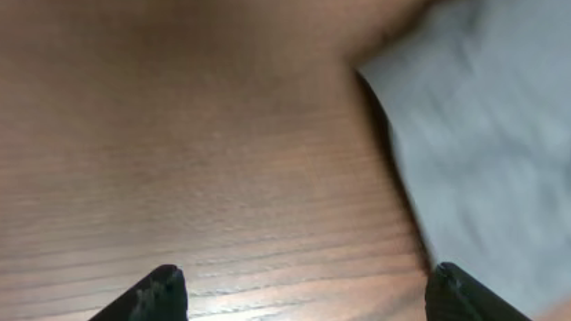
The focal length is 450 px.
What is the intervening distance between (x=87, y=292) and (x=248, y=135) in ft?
0.358

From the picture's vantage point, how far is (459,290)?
7.8 cm

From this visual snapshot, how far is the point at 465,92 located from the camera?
26.2 cm

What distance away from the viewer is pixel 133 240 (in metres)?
0.229

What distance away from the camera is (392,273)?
260mm

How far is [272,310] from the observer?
24.4cm

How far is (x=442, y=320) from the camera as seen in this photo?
88mm

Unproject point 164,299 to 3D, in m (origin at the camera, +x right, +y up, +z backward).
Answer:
(-0.022, -0.026, -0.086)

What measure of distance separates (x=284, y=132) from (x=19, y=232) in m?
0.137

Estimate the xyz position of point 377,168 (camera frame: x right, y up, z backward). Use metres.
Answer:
(0.054, -0.005, -0.260)

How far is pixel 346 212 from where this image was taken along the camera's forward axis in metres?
0.255

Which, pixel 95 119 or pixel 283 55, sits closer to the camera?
pixel 95 119

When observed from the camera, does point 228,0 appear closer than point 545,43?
Yes

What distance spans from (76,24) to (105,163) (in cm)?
7.2

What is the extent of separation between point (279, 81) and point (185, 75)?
1.99 inches

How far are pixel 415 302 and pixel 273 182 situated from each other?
110 millimetres

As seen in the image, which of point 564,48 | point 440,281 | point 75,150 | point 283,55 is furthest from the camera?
point 564,48

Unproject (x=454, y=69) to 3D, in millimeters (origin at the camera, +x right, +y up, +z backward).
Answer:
(101, 54, -260)

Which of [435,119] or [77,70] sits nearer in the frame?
[77,70]

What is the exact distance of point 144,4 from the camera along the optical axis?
23.3 cm

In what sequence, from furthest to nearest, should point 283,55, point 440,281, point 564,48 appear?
1. point 564,48
2. point 283,55
3. point 440,281

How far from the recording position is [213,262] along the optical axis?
238mm

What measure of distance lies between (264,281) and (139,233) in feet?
0.225
